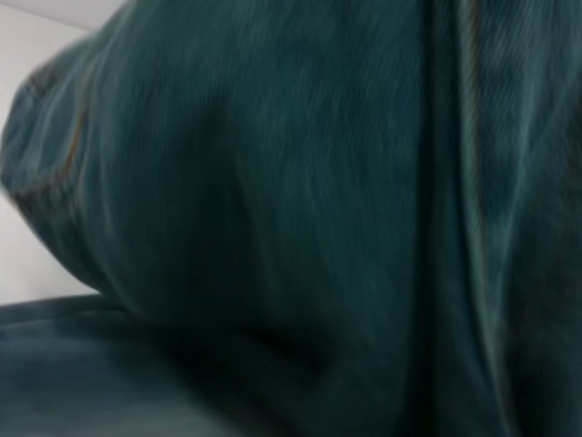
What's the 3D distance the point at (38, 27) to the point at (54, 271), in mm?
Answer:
692 millimetres
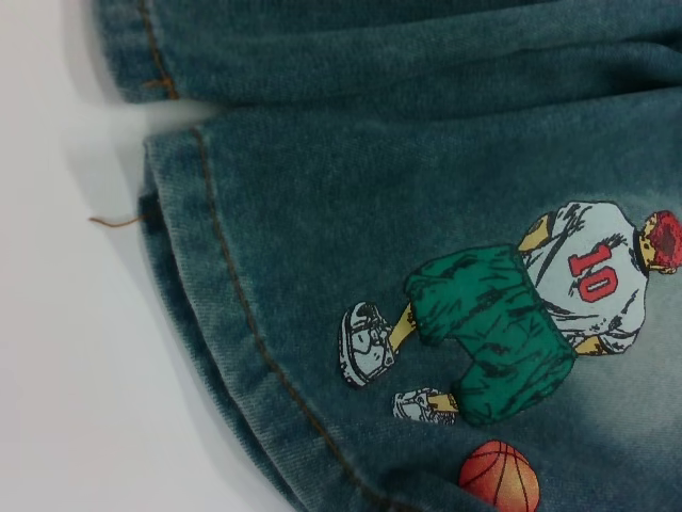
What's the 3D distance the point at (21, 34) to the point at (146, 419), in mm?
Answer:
117 millimetres
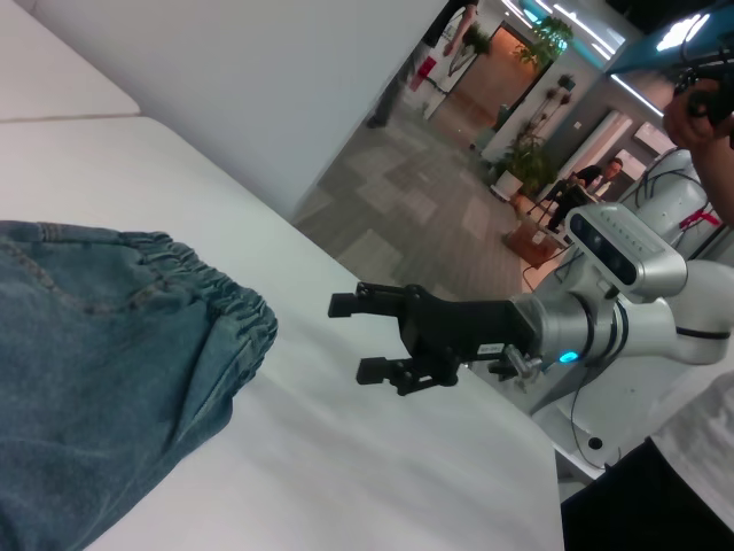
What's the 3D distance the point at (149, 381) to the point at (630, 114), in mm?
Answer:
5309 millimetres
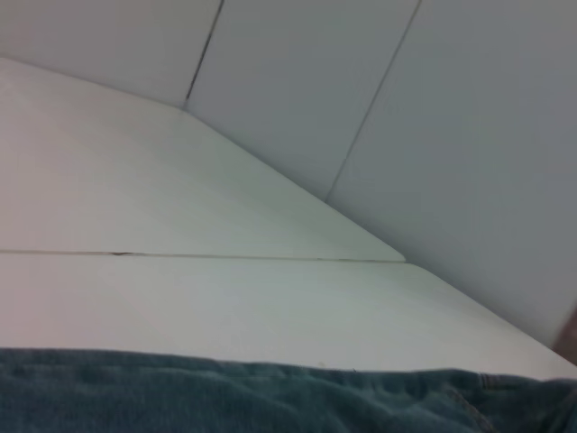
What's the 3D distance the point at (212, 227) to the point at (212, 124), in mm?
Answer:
546 millimetres
